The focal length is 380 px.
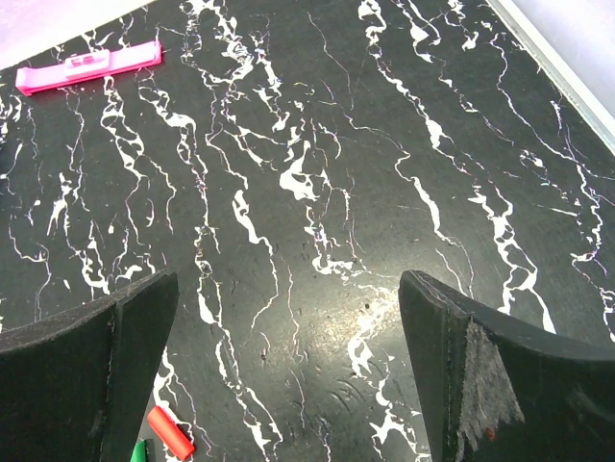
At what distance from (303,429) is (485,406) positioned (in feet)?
0.695

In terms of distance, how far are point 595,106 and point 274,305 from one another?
12.13 inches

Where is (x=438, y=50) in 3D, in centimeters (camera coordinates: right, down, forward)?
(12.1, -17.0, 34.7)

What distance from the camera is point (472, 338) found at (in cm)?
8.7

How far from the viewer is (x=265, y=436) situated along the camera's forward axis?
0.872ft

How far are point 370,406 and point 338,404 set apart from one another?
0.022 m

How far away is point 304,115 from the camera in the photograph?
347mm

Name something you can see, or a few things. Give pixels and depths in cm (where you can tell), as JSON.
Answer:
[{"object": "green cap", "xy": [140, 450]}, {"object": "red cap", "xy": [170, 434], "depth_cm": 26.7}]

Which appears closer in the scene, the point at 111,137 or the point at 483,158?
the point at 483,158

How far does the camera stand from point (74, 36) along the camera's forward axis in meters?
0.433

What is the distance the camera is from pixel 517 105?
318 millimetres

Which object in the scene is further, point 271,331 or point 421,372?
point 271,331

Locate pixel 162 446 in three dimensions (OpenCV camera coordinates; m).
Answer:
(-0.106, 0.154, 0.273)

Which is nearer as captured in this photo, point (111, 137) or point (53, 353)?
point (53, 353)

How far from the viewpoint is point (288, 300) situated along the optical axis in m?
0.294

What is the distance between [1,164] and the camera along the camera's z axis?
384 mm

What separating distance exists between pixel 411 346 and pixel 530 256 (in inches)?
7.67

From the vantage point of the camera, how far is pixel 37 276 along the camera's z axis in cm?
33.5
